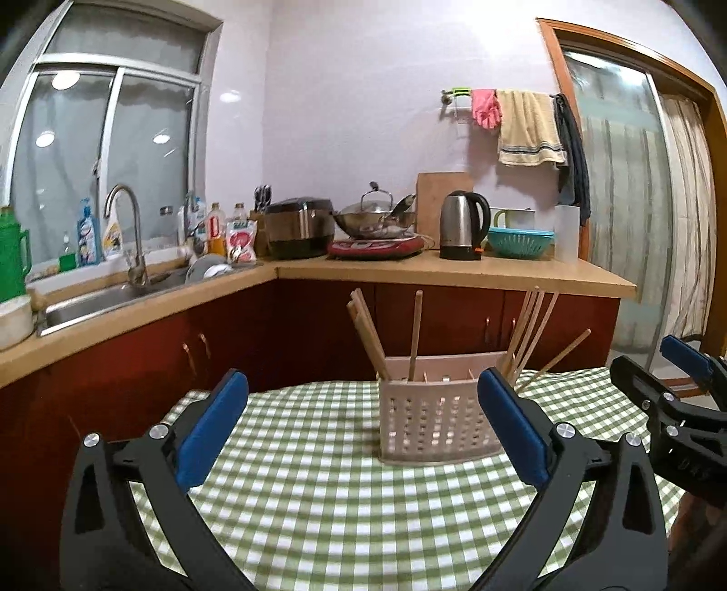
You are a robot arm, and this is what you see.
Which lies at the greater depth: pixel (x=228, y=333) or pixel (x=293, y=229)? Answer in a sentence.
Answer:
Looking at pixel (x=228, y=333) and pixel (x=293, y=229), the one further back is pixel (x=293, y=229).
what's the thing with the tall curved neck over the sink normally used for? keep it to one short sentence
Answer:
it's a faucet, used for running water into the sink.
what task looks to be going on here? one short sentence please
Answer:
it looks like chopsticks or similar sticks are being sorted into a holder on the table.
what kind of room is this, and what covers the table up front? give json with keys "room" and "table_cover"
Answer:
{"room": "kitchen", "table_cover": "green and white checkered cloth"}
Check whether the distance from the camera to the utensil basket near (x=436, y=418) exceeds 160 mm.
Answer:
Yes
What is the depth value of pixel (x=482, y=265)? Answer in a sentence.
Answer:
Pixel (x=482, y=265) has a depth from the camera of 780 mm.
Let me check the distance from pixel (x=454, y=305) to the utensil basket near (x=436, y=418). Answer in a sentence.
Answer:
From pixel (x=454, y=305) to the utensil basket near (x=436, y=418) it is 464 mm.
